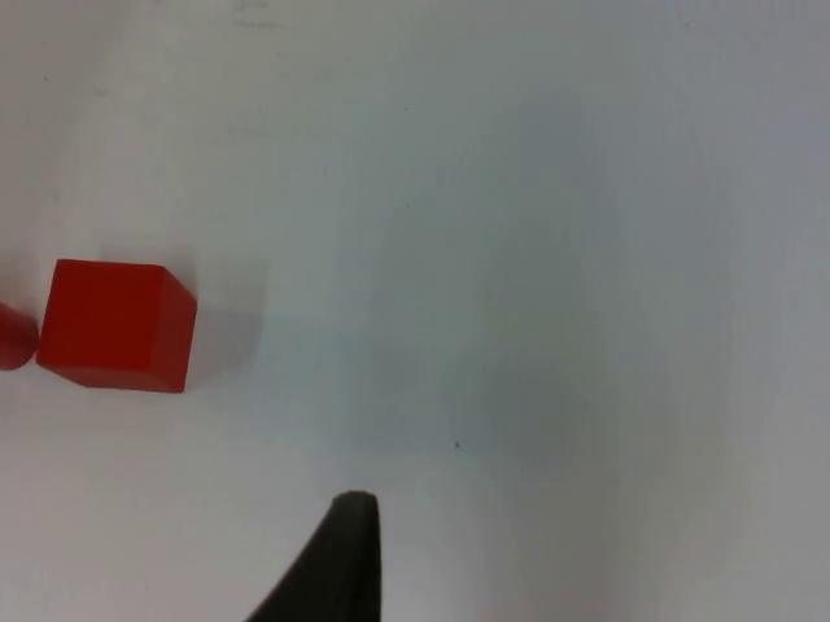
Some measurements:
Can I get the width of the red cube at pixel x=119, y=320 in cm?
Looks like 6.3 cm.

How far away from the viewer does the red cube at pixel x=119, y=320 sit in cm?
About 33.6 cm from the camera.

